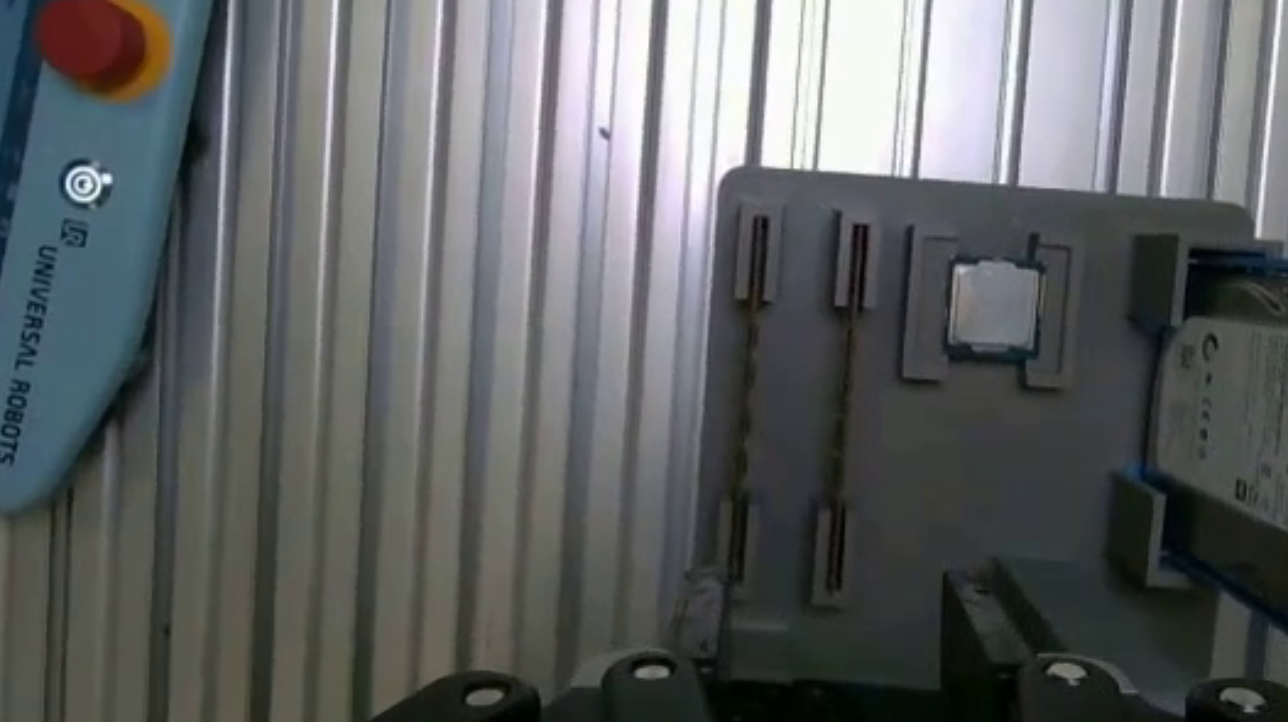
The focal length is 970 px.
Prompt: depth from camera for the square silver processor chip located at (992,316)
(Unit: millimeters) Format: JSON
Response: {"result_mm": 360}

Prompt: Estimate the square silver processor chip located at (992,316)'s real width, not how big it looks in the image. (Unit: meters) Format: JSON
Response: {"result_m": 0.03}

